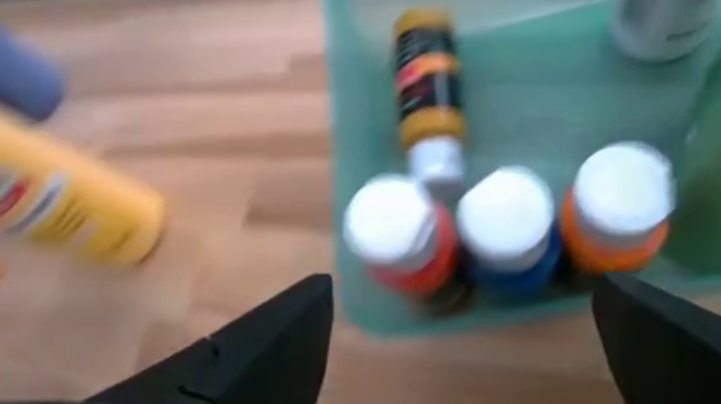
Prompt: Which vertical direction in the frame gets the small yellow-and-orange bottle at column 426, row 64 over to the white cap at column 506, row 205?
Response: down

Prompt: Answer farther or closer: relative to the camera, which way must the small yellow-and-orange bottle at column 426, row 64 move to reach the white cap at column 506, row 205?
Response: closer

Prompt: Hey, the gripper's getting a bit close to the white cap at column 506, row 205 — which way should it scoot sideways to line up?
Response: right

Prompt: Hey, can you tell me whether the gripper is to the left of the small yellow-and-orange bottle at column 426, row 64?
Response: nope

